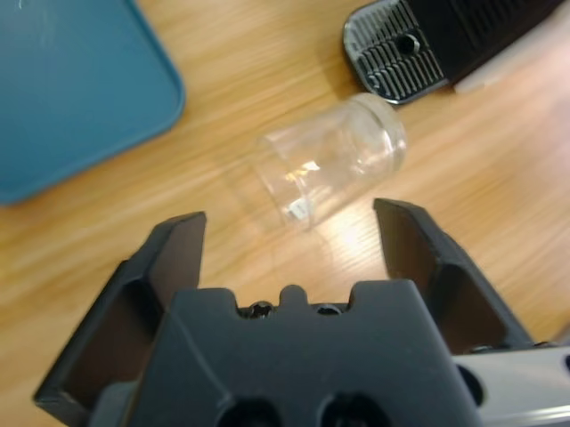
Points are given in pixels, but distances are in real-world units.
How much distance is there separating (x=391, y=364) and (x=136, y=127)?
0.22 m

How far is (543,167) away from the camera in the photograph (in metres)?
0.27

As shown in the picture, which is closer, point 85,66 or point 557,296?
point 85,66

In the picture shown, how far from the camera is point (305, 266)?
0.22 meters

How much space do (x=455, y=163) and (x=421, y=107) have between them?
0.203 ft

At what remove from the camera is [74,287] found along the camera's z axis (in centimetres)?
18.4

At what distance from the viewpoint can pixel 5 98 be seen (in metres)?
0.18

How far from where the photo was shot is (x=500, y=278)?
25.9 centimetres

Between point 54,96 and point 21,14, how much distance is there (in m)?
0.07

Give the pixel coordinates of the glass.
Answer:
(329, 159)

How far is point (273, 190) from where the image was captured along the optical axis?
8.47 inches

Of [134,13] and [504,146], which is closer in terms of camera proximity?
[134,13]

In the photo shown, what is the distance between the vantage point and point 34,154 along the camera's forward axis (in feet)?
0.59

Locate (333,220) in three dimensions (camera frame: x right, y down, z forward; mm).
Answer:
(37, -9, 226)

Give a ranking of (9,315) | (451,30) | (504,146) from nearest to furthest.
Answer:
(9,315)
(451,30)
(504,146)

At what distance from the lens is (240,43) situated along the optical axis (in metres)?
0.21

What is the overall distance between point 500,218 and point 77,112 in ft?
1.23

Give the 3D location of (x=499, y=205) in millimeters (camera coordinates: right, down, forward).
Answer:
(206, -25, 260)
